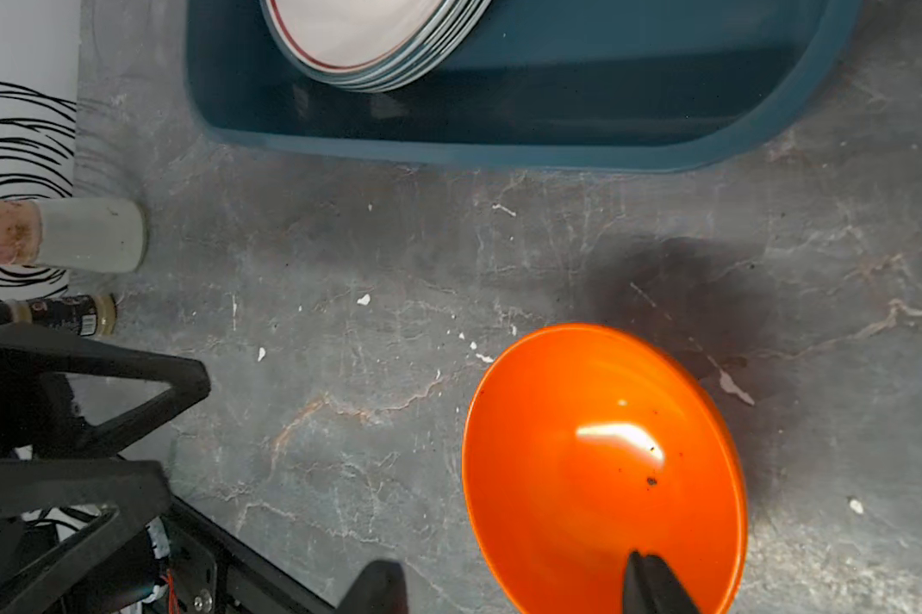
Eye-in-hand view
What left-right and up-down translation of the end effector aligns it with the dark teal plastic bin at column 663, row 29, leaving depth alone?
Right: 68 millimeters, up: 56 millimeters
Please estimate the fingertips' distance from the orange bowl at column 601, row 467.
165 millimeters
gripper pushed 130 millimeters where it points... still short of the dark teal plastic bin? Return a boolean.
True
